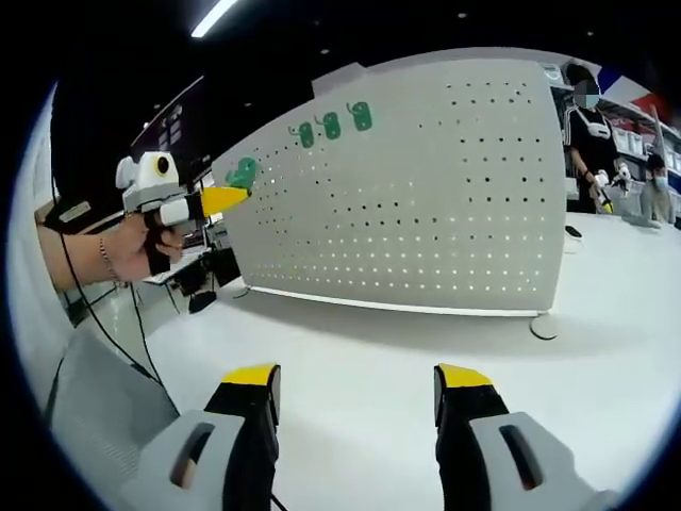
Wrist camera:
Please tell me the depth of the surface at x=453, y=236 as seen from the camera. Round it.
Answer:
~0.29 m.
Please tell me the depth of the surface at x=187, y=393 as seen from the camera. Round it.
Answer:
~0.24 m.
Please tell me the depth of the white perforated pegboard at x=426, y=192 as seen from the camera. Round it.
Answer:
~0.28 m.
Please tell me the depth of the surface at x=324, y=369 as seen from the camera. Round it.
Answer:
~0.28 m.
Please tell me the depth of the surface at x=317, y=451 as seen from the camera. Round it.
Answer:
~0.16 m.
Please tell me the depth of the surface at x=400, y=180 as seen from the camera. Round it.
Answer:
~0.29 m.
